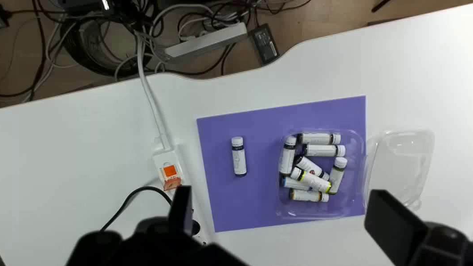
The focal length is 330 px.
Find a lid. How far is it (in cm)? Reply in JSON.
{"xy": [399, 149], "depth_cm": 66.0}
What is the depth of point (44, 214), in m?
0.71
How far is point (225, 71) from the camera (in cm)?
130.5
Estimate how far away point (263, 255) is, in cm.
75.0
